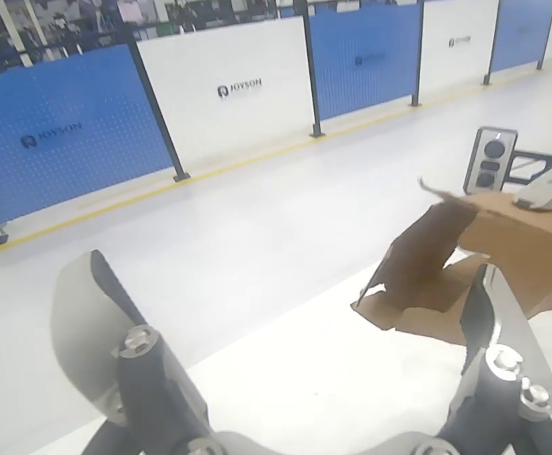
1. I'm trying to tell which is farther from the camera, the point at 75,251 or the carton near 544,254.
The point at 75,251.
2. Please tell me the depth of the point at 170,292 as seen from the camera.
Around 1870 millimetres.
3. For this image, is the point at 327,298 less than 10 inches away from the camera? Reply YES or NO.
NO.
